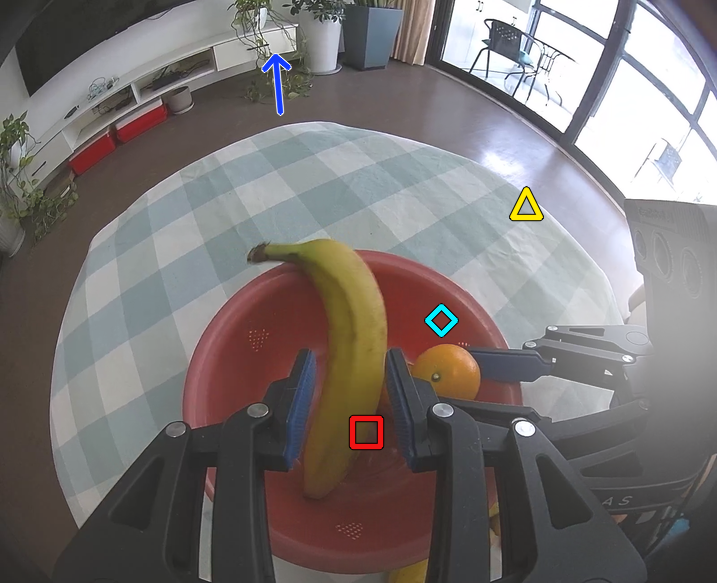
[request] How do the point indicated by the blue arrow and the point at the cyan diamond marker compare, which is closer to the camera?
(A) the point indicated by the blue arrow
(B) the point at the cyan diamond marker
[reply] (B)
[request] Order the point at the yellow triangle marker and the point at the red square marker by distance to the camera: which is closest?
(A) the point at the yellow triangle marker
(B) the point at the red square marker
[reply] (B)
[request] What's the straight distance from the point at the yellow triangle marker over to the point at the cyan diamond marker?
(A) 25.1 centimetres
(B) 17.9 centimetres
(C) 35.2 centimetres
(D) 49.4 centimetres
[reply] (A)
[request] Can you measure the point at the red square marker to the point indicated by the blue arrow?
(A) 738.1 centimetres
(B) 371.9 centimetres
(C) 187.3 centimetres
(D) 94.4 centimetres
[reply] (C)
